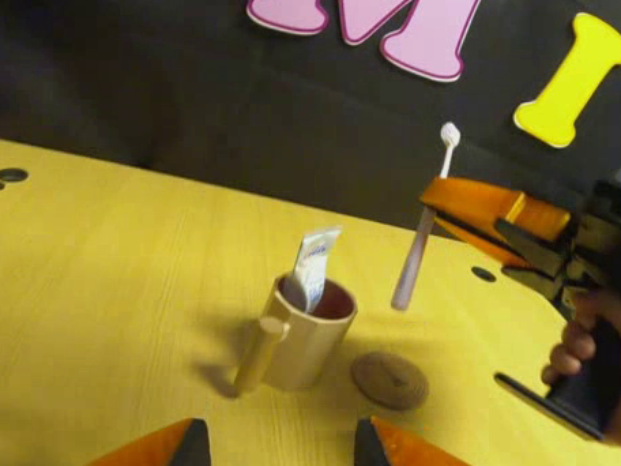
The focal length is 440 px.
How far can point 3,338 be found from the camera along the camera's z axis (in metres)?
0.299

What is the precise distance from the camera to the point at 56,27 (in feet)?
1.612

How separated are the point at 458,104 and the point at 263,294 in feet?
1.508

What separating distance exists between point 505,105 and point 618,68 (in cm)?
28.8

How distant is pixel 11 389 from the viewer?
260 mm

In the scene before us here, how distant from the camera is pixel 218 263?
517 mm

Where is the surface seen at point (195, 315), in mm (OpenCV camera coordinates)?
(-116, 95, 422)

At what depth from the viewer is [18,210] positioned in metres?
0.465

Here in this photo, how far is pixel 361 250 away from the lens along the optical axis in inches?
26.40

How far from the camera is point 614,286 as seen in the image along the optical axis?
8.69 inches

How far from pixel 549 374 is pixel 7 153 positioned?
772 millimetres

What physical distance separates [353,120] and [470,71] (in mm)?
215

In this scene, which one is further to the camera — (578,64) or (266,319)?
(578,64)

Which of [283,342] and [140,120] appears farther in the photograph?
[140,120]

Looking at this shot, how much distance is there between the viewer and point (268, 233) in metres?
0.620

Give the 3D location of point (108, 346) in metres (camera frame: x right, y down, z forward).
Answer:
(-0.178, 0.114, 0.343)

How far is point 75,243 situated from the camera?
17.85 inches

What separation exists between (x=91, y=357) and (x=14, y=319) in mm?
88

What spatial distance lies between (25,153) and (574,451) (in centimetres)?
90.9

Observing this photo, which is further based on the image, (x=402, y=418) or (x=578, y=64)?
(x=578, y=64)

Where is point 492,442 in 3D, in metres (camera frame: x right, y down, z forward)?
(0.185, 0.237, 0.364)
